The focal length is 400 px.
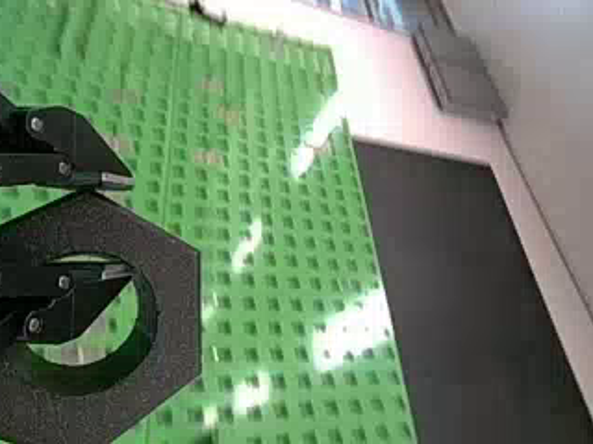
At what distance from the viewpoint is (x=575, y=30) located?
4.774ft

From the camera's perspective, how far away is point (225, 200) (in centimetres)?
88.3

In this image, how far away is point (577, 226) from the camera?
1.365 meters

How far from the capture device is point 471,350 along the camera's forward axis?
1012mm

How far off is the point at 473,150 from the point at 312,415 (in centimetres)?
119.0

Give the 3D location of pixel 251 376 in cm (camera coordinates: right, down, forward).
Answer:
(-8.1, 27.7, 71.1)

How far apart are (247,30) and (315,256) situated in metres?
0.774

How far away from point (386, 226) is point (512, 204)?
60.1 cm

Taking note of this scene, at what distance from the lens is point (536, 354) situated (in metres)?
1.086

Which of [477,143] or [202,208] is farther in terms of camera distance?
[477,143]

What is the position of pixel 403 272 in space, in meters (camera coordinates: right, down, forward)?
(0.280, 0.135, 1.057)

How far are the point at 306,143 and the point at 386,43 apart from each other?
0.907 m

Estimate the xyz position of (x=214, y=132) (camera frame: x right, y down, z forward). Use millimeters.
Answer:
(-200, -218, 971)

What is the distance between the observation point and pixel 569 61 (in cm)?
146.0

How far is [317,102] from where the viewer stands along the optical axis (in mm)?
1176

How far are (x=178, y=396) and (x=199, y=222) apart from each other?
1.109ft

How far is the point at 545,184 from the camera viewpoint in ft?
4.890

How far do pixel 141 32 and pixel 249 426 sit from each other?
0.996 metres

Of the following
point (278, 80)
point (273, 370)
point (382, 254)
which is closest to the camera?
point (273, 370)

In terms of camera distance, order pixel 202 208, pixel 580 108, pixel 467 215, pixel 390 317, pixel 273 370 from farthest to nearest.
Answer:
pixel 580 108 > pixel 467 215 > pixel 390 317 > pixel 202 208 > pixel 273 370

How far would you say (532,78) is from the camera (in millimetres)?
1600

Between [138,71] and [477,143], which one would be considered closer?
[138,71]

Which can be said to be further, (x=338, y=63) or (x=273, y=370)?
(x=338, y=63)
